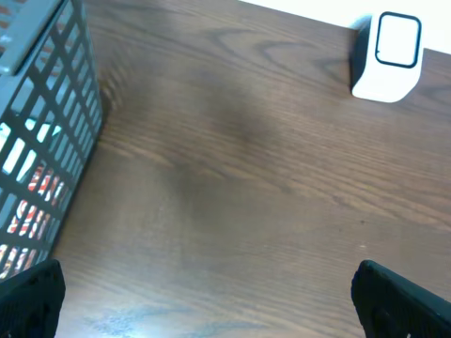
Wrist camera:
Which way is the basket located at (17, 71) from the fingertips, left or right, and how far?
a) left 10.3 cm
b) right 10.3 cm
a
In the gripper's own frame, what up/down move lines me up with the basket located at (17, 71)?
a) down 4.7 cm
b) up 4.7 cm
b
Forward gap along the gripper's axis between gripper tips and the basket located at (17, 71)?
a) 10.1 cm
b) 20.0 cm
a
